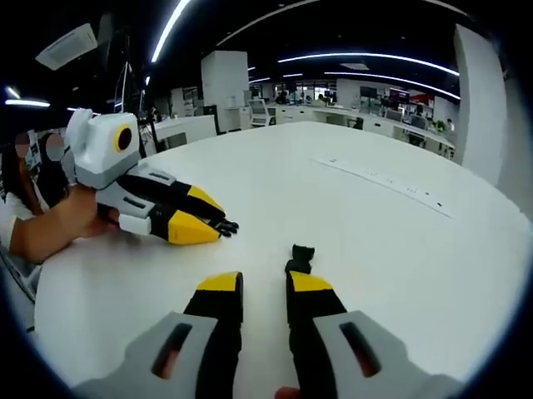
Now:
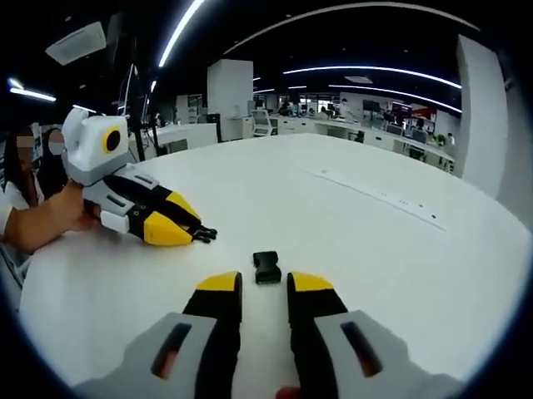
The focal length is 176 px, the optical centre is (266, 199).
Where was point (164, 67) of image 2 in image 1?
[157, 62]
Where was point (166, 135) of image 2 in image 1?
[164, 129]
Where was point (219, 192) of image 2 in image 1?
[231, 185]
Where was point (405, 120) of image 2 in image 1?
[403, 106]
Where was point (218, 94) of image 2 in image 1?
[213, 85]
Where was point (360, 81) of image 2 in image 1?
[356, 68]
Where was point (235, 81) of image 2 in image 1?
[229, 71]
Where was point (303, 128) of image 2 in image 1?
[301, 116]
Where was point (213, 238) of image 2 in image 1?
[234, 231]
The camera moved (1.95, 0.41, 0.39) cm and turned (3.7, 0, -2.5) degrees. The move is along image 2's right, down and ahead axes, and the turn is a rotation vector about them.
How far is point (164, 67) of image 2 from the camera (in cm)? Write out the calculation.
Same point in image 1: (157, 62)
Lens distortion: too large to triangulate
Estimated depth ≈ 329.5 cm
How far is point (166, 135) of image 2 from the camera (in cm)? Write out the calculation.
Same point in image 1: (164, 129)
Lens distortion: too large to triangulate
Estimated depth ≈ 167.3 cm
